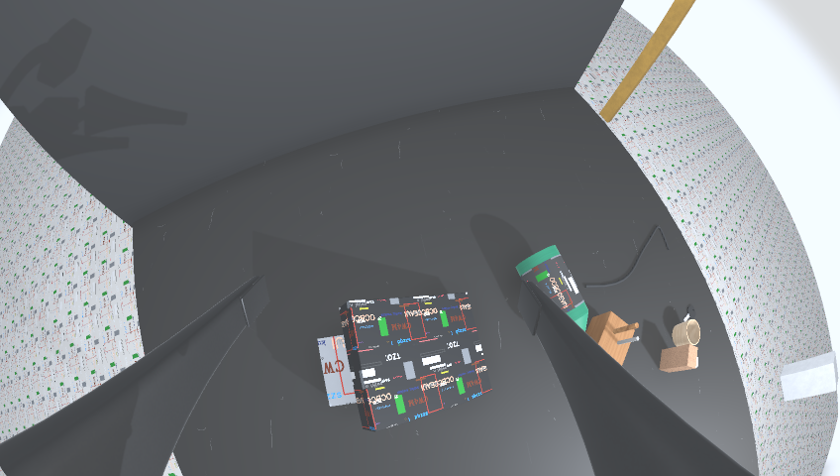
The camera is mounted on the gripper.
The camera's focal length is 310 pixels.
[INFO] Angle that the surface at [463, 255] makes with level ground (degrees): 0
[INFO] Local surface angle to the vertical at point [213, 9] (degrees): 0
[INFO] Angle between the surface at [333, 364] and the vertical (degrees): 90
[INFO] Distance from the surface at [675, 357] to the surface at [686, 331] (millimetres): 60
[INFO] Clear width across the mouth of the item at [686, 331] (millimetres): 46
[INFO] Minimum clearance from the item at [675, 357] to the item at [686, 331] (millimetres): 19
